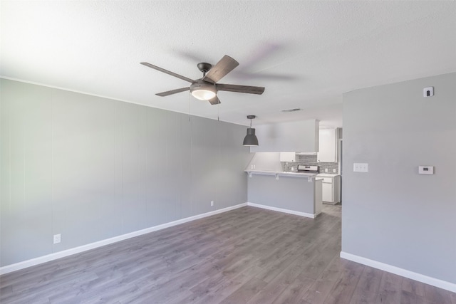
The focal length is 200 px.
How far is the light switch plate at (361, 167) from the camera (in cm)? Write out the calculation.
Edge pixels: (353, 167), (368, 168)
True size ≈ 22.0 cm
Size in pixels = sqrt((368 - 353)^2 + (168 - 167)^2) = 15 px
Distance from the camera = focal length * true size / size in pixels = 200 * 22.0 / 15 = 293.3 cm
